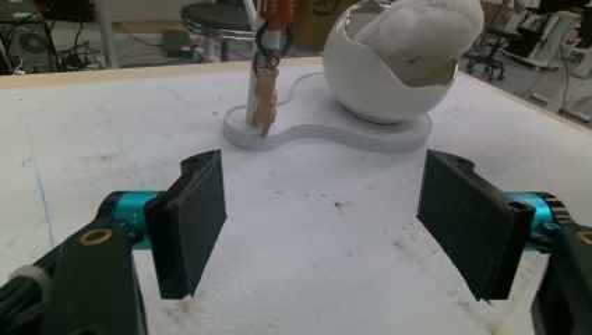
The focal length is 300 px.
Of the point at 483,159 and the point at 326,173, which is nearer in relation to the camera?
the point at 326,173

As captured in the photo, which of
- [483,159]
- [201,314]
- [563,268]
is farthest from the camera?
[483,159]

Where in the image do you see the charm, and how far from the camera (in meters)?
(265, 105), 0.253 meters

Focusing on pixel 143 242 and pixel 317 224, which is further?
pixel 317 224

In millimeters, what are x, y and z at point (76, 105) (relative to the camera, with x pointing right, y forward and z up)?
(-198, 270, 56)

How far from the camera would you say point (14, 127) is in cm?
23.1

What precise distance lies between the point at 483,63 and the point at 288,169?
3744mm

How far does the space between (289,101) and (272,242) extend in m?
0.182

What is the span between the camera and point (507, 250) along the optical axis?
73mm

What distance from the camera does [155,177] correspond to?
218mm

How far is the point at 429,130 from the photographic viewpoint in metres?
0.344

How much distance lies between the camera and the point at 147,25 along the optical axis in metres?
2.149

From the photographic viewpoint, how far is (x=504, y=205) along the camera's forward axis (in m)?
0.073

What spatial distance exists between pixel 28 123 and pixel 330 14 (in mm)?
2602

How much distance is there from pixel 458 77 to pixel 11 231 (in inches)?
26.39

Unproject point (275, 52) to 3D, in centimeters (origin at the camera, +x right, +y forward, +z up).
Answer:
(-1.6, 23.3, 8.9)

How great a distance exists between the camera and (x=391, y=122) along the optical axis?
12.50 inches

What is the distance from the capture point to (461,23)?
0.255 meters
